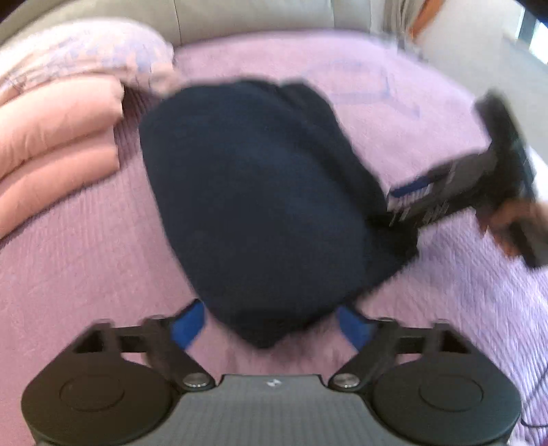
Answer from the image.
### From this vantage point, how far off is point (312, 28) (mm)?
777 millimetres

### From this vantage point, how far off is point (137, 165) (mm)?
340 millimetres

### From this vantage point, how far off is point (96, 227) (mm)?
279 millimetres

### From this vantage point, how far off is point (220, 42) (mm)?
675 millimetres

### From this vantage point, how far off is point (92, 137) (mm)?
297 millimetres

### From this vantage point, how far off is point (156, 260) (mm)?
259 millimetres

